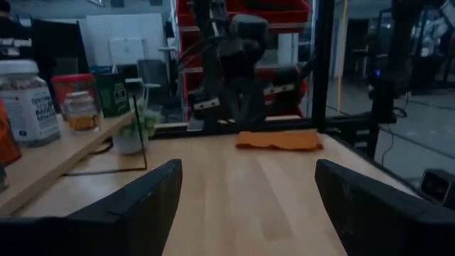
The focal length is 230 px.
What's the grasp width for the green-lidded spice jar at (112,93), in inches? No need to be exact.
2 in wide.

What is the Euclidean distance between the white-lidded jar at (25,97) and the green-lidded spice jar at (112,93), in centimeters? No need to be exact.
Roughly 15 cm in a straight line.

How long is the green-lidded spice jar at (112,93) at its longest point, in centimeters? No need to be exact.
Best guess, 8 cm.

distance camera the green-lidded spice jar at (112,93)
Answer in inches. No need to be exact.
About 17 in.

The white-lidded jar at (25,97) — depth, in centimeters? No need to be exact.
Maybe 28 cm.

